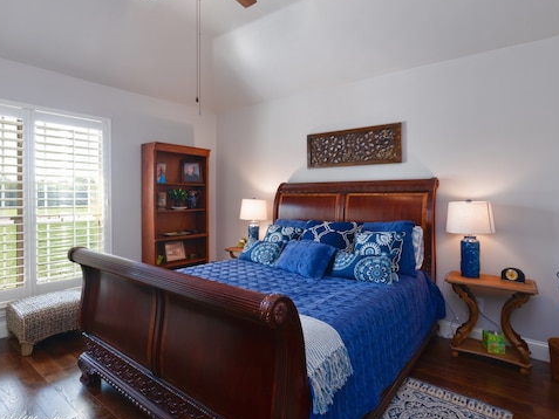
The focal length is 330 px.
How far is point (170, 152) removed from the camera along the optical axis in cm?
437

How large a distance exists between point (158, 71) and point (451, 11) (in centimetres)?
308

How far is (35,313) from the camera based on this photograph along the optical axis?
8.94 feet

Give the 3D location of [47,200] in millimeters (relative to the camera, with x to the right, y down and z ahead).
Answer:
(-2432, -91, 3281)

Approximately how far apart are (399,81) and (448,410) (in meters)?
2.94

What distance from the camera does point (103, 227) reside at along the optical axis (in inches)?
149

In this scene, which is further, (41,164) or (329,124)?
(329,124)

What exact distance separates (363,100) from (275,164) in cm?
136

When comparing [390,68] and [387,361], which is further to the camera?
[390,68]

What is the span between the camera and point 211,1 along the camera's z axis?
10.2 feet

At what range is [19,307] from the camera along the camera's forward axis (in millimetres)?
2801

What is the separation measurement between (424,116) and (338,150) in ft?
3.09

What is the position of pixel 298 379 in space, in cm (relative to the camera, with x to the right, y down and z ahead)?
(7, 69, 137)

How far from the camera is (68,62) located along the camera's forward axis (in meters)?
3.27

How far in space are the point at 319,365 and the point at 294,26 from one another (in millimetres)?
3202

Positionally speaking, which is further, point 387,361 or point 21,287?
point 21,287

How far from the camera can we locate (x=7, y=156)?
9.69 ft

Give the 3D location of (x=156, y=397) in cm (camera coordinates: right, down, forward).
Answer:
(-71, 108, 188)

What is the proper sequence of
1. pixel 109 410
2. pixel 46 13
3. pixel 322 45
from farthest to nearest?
pixel 322 45
pixel 46 13
pixel 109 410

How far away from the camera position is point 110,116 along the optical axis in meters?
3.81

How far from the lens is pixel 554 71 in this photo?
290 cm

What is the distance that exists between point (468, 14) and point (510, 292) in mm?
2290

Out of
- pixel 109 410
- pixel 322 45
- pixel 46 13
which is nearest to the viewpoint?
pixel 109 410
